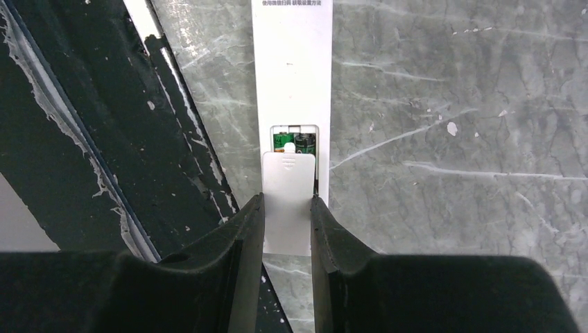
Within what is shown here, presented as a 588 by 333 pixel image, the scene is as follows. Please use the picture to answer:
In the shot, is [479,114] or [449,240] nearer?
[479,114]

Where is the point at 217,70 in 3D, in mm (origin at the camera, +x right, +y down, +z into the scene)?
(-43, -49, 156)

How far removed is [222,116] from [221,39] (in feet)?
0.128

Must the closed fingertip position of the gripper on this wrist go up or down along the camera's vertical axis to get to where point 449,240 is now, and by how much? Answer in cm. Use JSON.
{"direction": "down", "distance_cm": 3.1}

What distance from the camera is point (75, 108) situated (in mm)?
160

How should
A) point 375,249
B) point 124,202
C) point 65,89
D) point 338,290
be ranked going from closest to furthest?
point 338,290
point 65,89
point 124,202
point 375,249

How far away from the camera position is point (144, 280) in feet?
0.128

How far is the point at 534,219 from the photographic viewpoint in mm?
194

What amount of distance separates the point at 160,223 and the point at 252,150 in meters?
0.077

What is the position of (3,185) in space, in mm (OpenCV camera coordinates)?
(-171, 12, 172)

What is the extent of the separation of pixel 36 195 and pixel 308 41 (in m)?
0.178

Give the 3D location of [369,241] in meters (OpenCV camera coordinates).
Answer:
(0.046, 0.050, 0.197)

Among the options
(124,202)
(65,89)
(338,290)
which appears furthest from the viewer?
(124,202)

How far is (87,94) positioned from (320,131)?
0.125 metres

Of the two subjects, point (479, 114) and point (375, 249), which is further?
point (375, 249)

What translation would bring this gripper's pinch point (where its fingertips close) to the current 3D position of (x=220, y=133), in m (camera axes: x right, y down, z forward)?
(-0.039, -0.036, 0.019)

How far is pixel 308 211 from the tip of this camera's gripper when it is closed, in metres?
0.011

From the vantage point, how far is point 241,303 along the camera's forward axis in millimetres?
85

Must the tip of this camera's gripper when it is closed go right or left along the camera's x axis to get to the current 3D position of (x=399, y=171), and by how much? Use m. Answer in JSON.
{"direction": "right", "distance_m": 0.066}

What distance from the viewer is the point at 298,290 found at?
0.210m

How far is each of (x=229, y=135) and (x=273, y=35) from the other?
6.2 cm

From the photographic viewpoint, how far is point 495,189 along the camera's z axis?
0.607 feet

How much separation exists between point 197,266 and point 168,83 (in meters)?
0.121

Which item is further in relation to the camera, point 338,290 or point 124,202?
point 124,202

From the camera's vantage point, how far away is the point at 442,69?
0.519ft

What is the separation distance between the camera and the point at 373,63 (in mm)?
156

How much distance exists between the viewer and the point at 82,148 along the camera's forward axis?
164 millimetres
